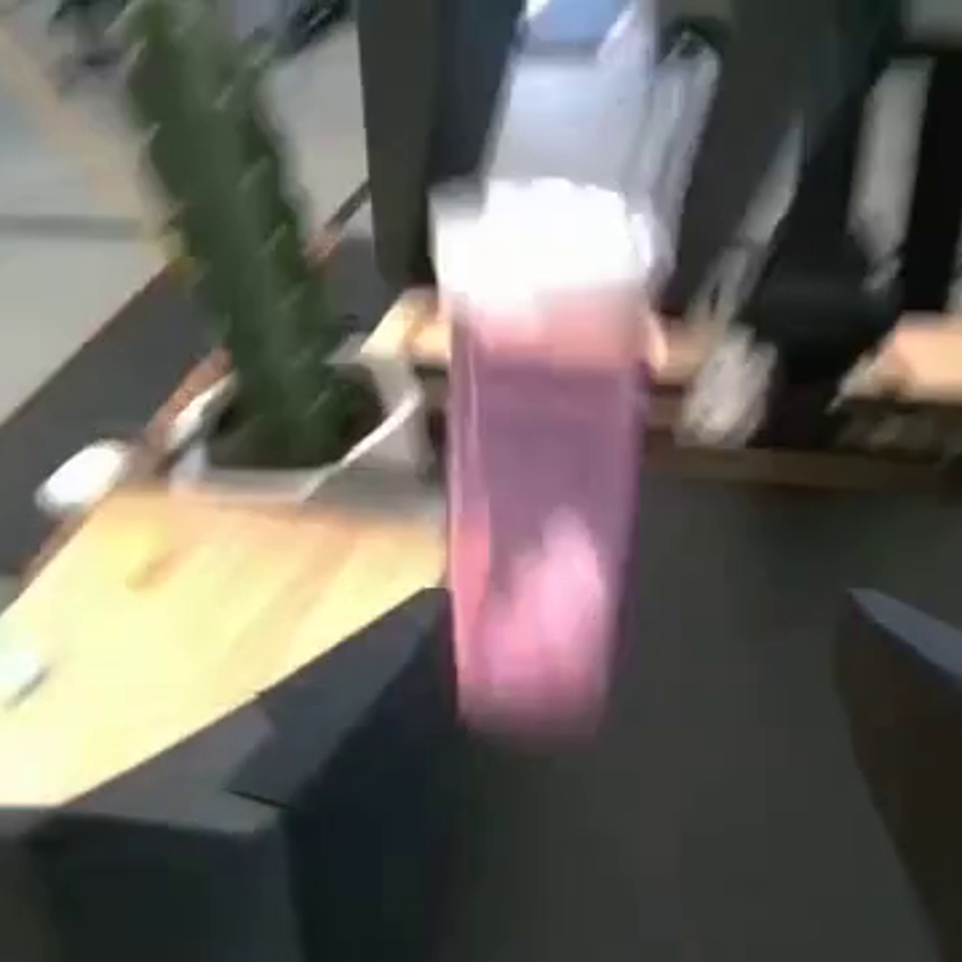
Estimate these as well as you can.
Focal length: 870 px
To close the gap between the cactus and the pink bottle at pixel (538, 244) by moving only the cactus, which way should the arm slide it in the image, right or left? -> right
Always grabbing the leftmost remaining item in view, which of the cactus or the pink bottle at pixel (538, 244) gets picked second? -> the pink bottle
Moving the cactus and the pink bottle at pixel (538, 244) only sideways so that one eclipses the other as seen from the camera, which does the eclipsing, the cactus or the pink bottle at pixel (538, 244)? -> the pink bottle
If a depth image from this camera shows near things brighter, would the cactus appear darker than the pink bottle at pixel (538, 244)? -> yes
